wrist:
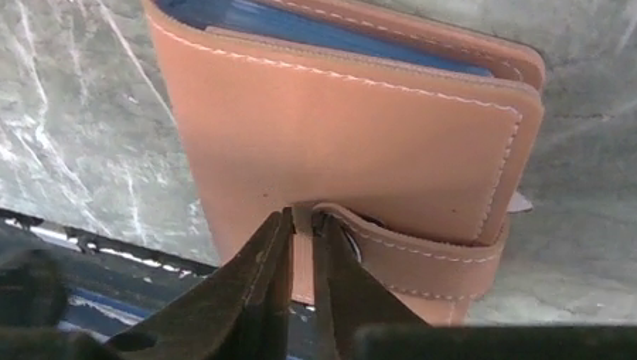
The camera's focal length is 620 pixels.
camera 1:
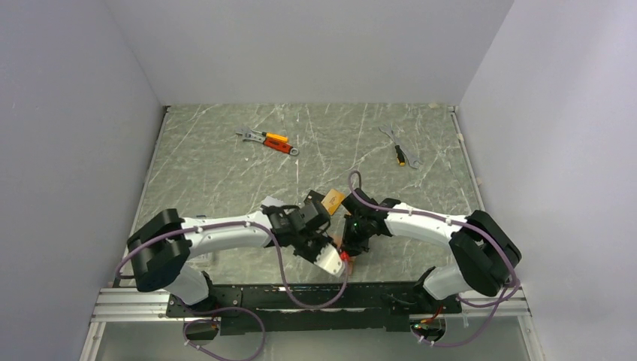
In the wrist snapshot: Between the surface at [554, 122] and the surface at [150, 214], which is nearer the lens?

the surface at [554, 122]

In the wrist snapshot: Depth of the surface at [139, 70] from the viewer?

15.6 centimeters

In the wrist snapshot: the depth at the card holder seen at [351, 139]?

11.4 centimeters

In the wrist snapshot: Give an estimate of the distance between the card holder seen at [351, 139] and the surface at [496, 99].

2.8 centimeters

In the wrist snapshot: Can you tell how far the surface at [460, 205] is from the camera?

11.8 centimeters

